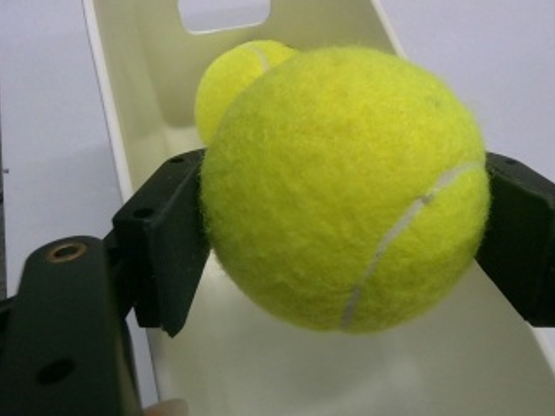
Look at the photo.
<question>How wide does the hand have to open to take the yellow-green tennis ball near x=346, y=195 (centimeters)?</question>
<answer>5.3 centimeters</answer>
